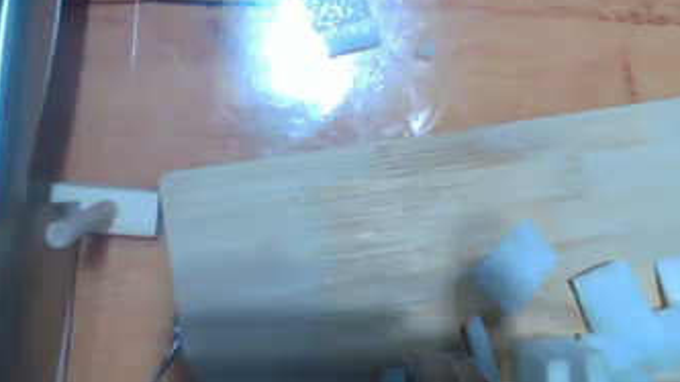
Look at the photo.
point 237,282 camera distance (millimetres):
392
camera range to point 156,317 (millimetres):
406
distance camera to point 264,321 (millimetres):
393
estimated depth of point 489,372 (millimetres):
387
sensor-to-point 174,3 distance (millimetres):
403
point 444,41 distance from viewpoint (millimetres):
413
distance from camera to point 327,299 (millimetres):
395
